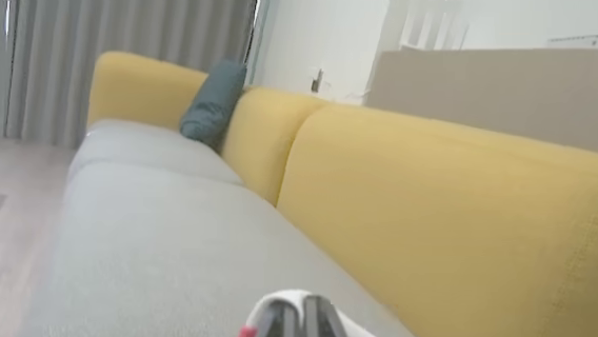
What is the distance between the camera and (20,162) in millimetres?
2797

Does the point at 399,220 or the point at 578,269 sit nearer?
the point at 578,269

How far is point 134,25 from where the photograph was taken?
3573 millimetres

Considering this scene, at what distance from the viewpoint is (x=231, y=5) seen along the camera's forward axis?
3.761 m

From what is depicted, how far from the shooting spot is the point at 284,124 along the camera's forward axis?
177.2 cm

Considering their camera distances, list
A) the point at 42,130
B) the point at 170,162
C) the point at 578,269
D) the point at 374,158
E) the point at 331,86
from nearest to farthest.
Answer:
the point at 578,269, the point at 374,158, the point at 170,162, the point at 331,86, the point at 42,130

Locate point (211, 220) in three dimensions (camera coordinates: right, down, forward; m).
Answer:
(-0.179, 0.106, 1.048)

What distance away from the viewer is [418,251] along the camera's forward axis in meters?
0.910

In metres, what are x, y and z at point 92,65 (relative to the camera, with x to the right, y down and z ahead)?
(-1.349, -0.658, 3.523)

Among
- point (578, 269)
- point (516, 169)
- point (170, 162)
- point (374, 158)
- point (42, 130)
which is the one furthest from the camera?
point (42, 130)

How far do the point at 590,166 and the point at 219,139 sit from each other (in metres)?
1.935

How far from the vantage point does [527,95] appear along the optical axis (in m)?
1.203

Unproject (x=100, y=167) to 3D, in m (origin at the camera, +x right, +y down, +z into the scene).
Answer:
(-0.533, 0.000, 1.404)

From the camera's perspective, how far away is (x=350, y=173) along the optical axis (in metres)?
1.243

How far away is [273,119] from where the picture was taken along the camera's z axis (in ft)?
6.151

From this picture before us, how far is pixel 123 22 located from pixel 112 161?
2294 mm

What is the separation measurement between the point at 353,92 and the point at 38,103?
2335mm

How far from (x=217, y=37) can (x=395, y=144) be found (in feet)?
9.444

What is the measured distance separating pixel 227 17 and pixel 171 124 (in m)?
1.312

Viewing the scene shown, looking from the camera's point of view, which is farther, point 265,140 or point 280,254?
point 265,140

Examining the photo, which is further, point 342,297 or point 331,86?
point 331,86

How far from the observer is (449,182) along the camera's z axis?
2.941 ft

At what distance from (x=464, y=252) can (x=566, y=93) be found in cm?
50.3
